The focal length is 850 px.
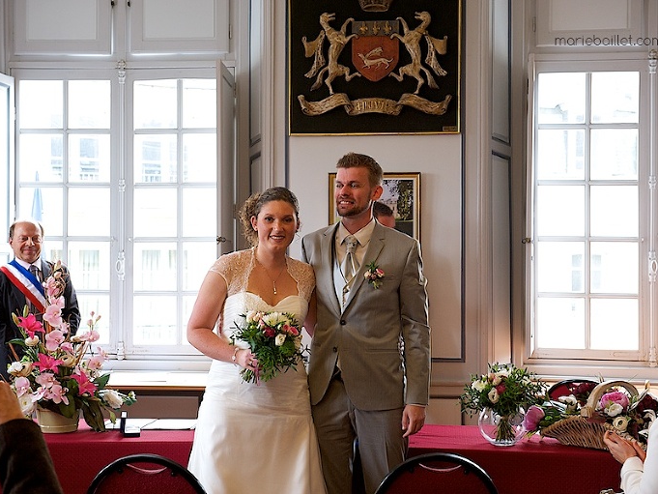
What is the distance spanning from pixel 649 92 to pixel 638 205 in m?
0.80

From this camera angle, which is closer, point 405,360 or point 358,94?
point 405,360

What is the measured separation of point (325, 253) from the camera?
132 inches

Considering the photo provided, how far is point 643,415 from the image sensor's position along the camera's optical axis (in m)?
3.15

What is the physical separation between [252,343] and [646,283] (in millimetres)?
3958

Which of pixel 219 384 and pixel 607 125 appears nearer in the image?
pixel 219 384

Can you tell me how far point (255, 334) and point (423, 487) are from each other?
0.78 meters

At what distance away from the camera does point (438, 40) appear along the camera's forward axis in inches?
219

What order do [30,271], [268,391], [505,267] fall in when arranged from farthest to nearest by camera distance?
[505,267]
[30,271]
[268,391]

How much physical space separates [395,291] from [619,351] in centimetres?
329

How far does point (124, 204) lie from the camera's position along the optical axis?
6168mm

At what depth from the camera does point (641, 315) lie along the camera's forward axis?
5.98 meters

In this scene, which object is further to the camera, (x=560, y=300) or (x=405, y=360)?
(x=560, y=300)

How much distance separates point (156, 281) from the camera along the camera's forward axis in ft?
20.2

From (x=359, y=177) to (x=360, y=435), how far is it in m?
0.98

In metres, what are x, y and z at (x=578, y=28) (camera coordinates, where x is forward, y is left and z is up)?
(6.04, -1.77, 1.55)

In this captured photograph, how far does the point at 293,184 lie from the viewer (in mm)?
5658

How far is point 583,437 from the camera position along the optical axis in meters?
3.14

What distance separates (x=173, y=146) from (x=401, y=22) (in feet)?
6.12

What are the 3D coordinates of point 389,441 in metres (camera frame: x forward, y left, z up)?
(3.16, -0.23, -0.72)

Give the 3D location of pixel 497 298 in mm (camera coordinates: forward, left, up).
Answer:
(5771, -1143, -348)

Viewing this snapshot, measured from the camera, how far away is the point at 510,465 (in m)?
3.11

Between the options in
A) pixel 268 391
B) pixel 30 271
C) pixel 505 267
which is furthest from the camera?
pixel 505 267
